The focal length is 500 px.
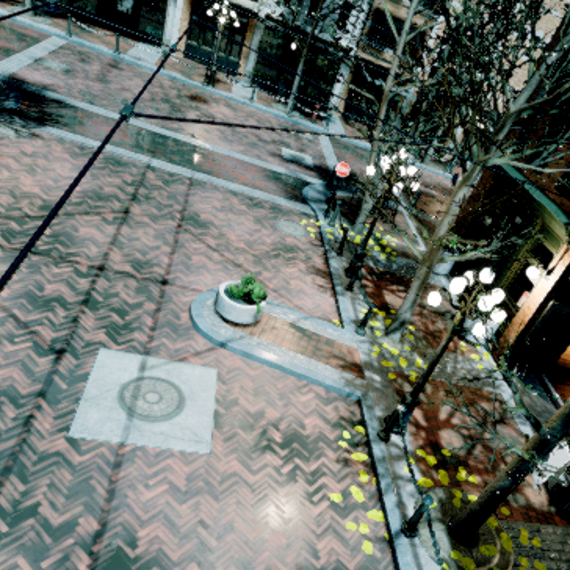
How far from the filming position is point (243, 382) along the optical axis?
31.3 feet

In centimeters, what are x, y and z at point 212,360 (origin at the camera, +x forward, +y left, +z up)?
(985, 137, -152)

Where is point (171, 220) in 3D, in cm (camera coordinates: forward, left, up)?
(1424, 294, 162)

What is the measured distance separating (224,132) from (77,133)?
6642mm

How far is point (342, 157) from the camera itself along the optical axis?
25113 mm

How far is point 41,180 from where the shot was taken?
1385 cm

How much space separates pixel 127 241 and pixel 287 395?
568cm

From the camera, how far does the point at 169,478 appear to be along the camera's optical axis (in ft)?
24.1

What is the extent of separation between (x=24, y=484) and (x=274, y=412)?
400cm

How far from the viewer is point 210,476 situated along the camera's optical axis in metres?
7.54

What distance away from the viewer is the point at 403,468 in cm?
855

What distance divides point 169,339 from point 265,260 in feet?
15.0

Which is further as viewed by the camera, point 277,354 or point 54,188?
point 54,188

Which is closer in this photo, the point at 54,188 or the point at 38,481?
the point at 38,481

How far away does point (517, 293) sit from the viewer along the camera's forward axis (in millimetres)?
17333

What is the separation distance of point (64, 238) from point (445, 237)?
8.24 metres

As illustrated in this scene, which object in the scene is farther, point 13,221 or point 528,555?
point 13,221

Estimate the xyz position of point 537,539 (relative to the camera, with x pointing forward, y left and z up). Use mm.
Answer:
(7913, -4491, -4522)

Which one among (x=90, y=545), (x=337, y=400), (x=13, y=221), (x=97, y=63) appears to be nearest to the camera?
(x=90, y=545)

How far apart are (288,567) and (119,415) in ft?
11.6

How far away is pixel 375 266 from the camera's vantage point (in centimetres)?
1548

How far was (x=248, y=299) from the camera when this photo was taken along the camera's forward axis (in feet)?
34.5

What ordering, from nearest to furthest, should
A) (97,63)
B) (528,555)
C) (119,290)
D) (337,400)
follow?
(528,555)
(337,400)
(119,290)
(97,63)
